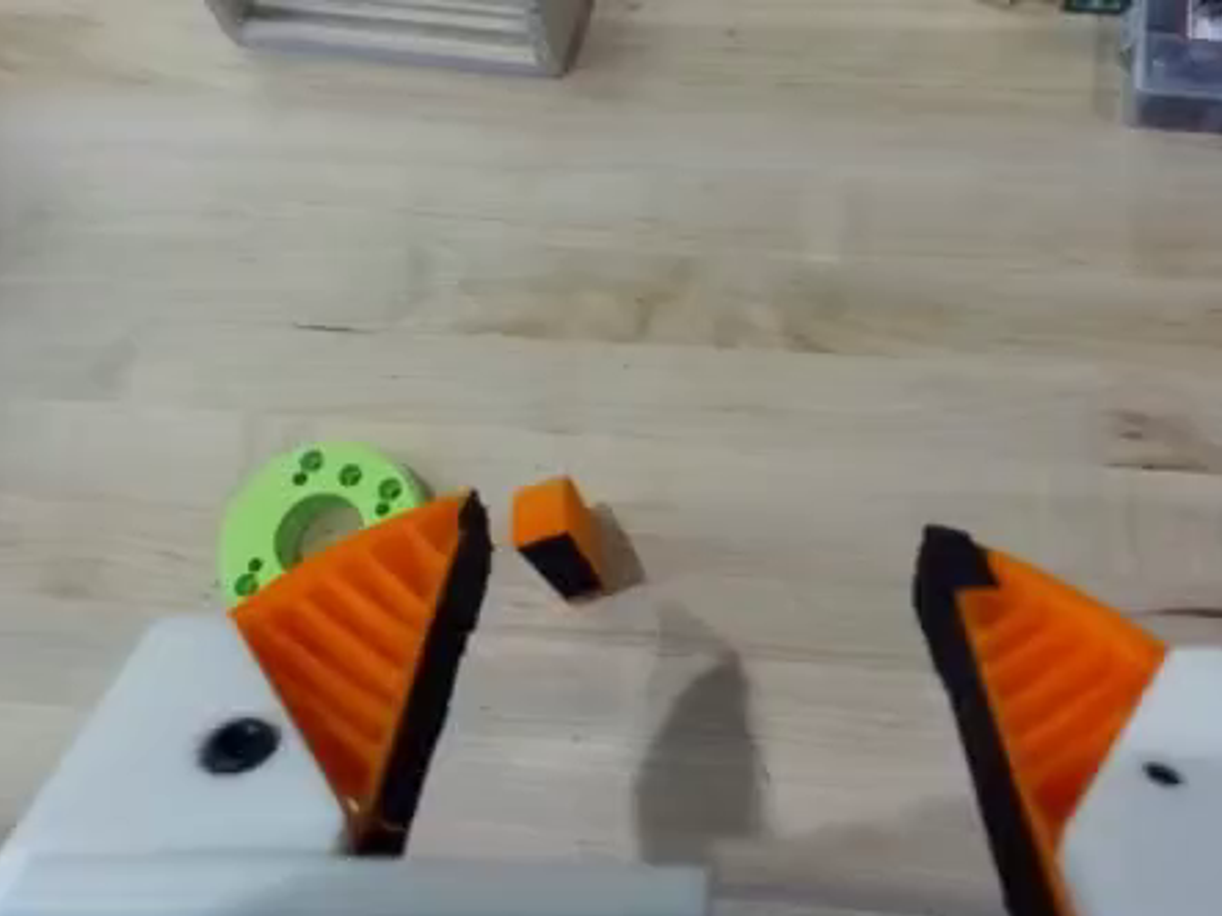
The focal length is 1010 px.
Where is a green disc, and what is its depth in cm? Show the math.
Position in the image: (332, 486)
Edge pixels: (218, 550), (391, 458)
Size in the image = sqrt((391 - 218)**2 + (550 - 458)**2) = 196 px
True size ~ 8.0 cm
Depth = focal length * true size / size in the image = 1010 * 8.0 / 196 = 41.2 cm
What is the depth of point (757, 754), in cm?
39.1
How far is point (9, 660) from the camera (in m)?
0.431
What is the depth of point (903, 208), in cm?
46.7
